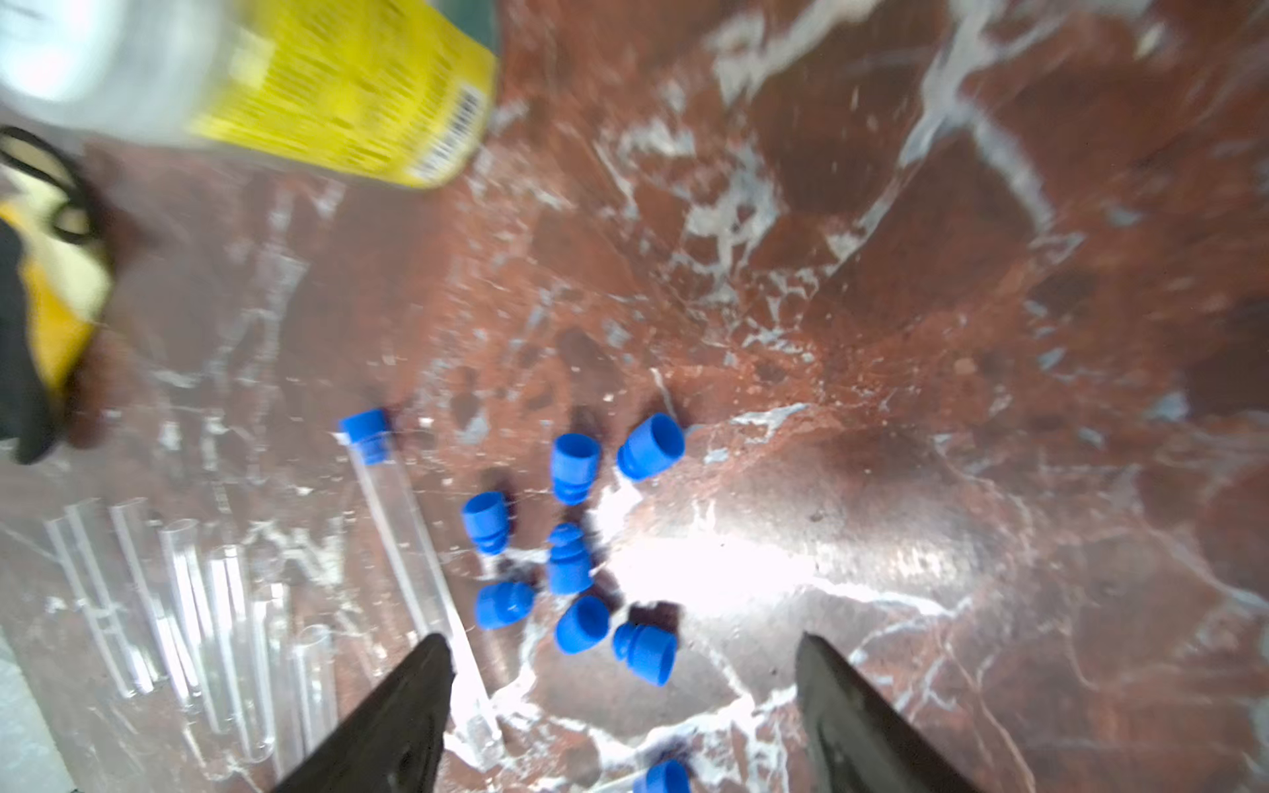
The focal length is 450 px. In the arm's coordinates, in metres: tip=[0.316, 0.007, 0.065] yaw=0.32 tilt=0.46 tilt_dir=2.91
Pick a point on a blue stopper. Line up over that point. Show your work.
Blue stopper: pixel (654, 447)
Where the gripper would land: (691, 521)
Offset right in the picture ≈ -0.009 m
Offset up in the picture ≈ 0.027 m
Picture right, in the arm's axes = (cos(yaw), sin(yaw)) = (cos(0.32), sin(0.32)) = (0.949, 0.315)
Picture up, in the arm's axes = (-sin(yaw), cos(yaw)) = (-0.315, 0.949)
Move = offset right × picture right + offset up × picture up = -0.009 × (0.949, 0.315) + 0.027 × (-0.315, 0.949) = (-0.017, 0.023) m
New position = tip + move = (0.316, 0.007) + (-0.017, 0.023) = (0.299, 0.030) m
Length of the move = √((-0.017)² + 0.023²) = 0.029 m
Lined up already (within 0.02 m)? 0.029 ≥ 0.02, so no
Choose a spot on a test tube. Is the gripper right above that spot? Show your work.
Test tube: pixel (178, 538)
Where the gripper would land: (691, 521)
Offset right in the picture ≈ -0.339 m
Offset up in the picture ≈ -0.081 m
Picture right, in the arm's axes = (cos(yaw), sin(yaw)) = (cos(0.32), sin(0.32)) = (0.949, 0.315)
Picture up, in the arm's axes = (-sin(yaw), cos(yaw)) = (-0.315, 0.949)
Move = offset right × picture right + offset up × picture up = -0.339 × (0.949, 0.315) + (-0.081) × (-0.315, 0.949) = (-0.296, -0.184) m
New position = tip + move = (0.316, 0.007) + (-0.296, -0.184) = (0.020, -0.177) m
Length of the move = √((-0.296)² + (-0.184)²) = 0.349 m
Lined up (within 0.02 m)? 0.349 ≥ 0.02, so no
